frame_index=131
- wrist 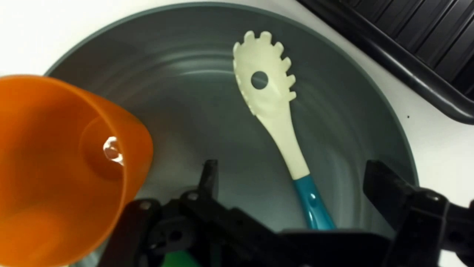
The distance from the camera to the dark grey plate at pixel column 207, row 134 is 7.4 in.
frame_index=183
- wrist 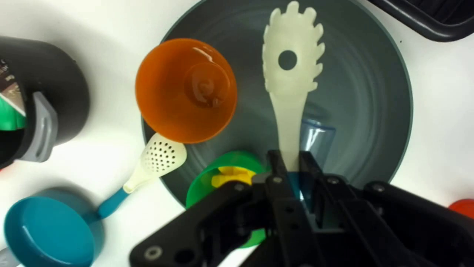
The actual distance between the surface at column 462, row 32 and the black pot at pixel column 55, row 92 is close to 14.0 in.
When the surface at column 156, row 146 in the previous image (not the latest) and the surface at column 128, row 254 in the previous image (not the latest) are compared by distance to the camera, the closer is the surface at column 128, row 254 in the previous image (not the latest).
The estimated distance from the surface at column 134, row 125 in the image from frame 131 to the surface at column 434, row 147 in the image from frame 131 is 8.0 in.
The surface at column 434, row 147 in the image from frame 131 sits 7.6 in from the camera.
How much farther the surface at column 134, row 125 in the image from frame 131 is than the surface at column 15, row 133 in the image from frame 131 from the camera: 1.3 in.
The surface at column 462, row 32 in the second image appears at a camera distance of 9.1 in.
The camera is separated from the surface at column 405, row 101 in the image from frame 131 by 7.6 in.
